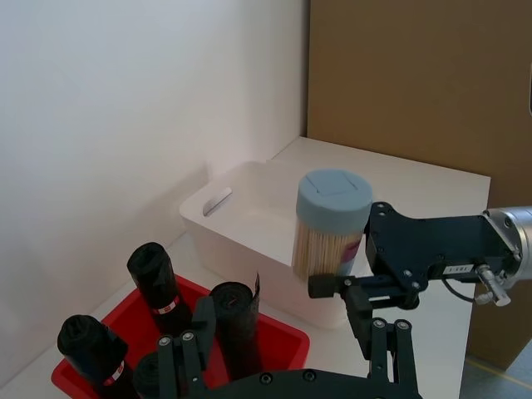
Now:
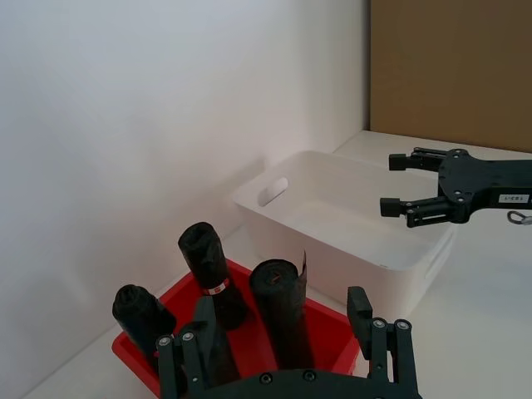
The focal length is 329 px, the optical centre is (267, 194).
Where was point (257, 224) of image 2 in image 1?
[204, 238]
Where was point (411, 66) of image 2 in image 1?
[344, 81]
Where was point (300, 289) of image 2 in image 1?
[254, 310]
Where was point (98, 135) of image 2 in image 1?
[30, 149]
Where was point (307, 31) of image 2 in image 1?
[250, 42]
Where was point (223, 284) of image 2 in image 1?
[173, 303]
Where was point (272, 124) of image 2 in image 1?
[215, 133]
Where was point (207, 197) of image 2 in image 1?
[150, 209]
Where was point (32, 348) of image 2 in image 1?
out of view
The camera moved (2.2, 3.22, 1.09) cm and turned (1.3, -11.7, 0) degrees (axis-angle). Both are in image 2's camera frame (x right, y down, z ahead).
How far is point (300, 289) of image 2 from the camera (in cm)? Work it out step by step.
In image 1: (254, 310)
Lens distortion: small
With the camera's turn undone = (254, 310) rotated by (-1.3, 11.7, 0) degrees = (322, 320)
Parallax in y = 320 − 289 = 31 px
Pixels from centre = 320 − 194 = 126 px
Depth = (focal length × move down − pixels from centre × move ahead) ÷ parallax = (329 × 3.22 − 126 × 1.09) ÷ 31 = (1059.38 − 137.34) ÷ 31 = 922.04 ÷ 31 = 29.7 cm
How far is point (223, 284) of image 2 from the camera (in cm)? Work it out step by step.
In image 1: (173, 303)
Lens distortion: small
With the camera's turn undone = (173, 303) rotated by (-1.3, 11.7, 0) degrees = (242, 307)
Parallax in y = 307 − 284 = 23 px
Pixels from centre = 307 − 194 = 113 px
Depth = (focal length × move down − pixels from centre × move ahead) ÷ parallax = (329 × 3.22 − 113 × 1.09) ÷ 23 = (1059.38 − 123.17) ÷ 23 = 936.21 ÷ 23 = 40.7 cm
